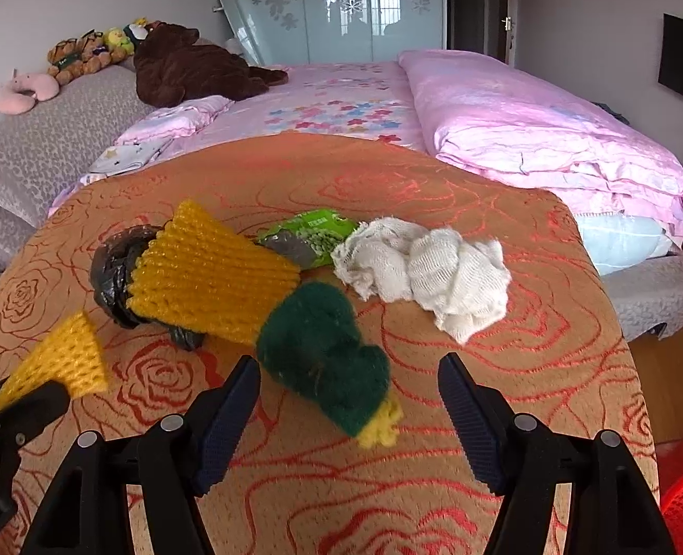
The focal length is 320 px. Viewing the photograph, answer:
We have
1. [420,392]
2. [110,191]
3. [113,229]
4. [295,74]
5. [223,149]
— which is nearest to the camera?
[420,392]

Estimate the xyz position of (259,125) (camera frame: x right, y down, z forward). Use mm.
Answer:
(-248, -455, 853)

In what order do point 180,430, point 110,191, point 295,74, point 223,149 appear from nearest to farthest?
1. point 180,430
2. point 110,191
3. point 223,149
4. point 295,74

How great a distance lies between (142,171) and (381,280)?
1.272ft

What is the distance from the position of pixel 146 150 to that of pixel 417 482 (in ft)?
3.548

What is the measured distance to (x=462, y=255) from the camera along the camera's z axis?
12.7 cm

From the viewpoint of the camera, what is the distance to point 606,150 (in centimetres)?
45.1

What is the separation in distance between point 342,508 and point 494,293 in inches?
4.25

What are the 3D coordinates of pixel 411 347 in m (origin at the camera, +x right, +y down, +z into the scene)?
(0.034, 0.034, 0.150)

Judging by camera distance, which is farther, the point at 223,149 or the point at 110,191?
the point at 223,149

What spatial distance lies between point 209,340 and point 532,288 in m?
0.191

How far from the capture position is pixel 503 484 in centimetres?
5.7

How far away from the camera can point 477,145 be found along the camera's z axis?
1.606ft

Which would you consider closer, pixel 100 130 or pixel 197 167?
pixel 197 167

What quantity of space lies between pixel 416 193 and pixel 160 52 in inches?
59.13

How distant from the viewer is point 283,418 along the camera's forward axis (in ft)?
0.419

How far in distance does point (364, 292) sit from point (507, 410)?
9.5 cm

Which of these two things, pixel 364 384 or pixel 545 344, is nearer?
pixel 364 384

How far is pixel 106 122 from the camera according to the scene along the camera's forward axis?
0.860m

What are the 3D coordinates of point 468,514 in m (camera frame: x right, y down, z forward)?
(0.049, 0.093, 0.092)

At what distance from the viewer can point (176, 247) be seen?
0.442ft

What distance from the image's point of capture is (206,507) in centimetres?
9.7

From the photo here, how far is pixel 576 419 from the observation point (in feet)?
0.363
